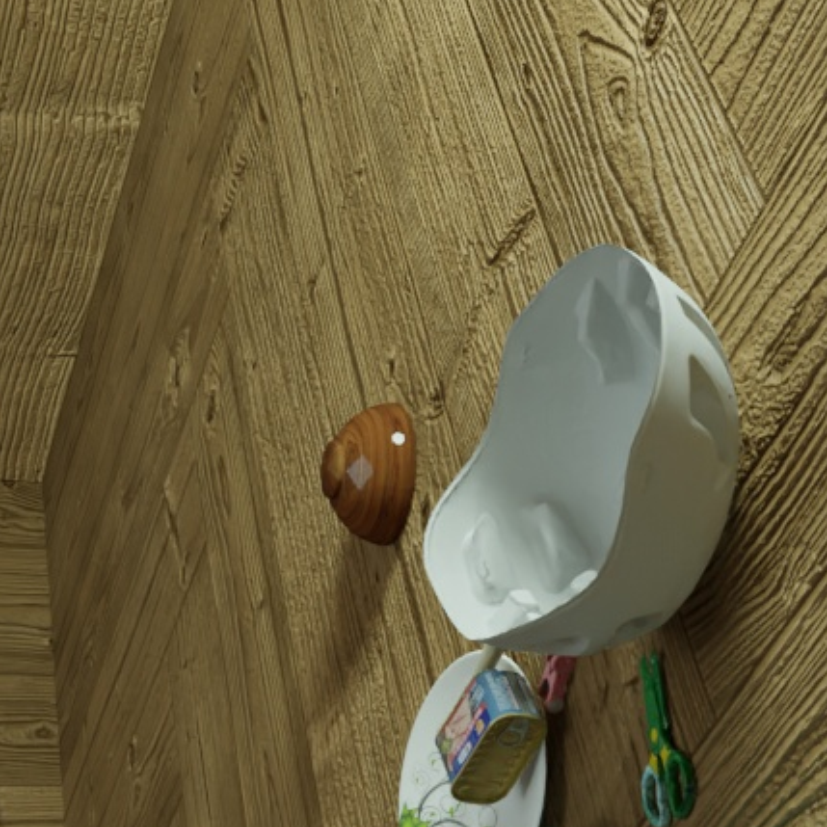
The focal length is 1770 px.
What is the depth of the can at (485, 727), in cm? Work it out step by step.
Opposite edges: (528, 680), (452, 795)
Actual size: about 11.1 cm
Apparent size = sqrt((528 - 452)^2 + (795 - 680)^2) = 138 px
Depth = focal length * actual size / apparent size = 1770 * 11.1 / 138 = 142.4 cm
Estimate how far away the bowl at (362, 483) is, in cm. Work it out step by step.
Opposite edges: (381, 403), (381, 547)
Actual size: about 14.7 cm
Apparent size = 547 - 403 = 144 px
Depth = focal length * actual size / apparent size = 1770 * 14.7 / 144 = 180.7 cm
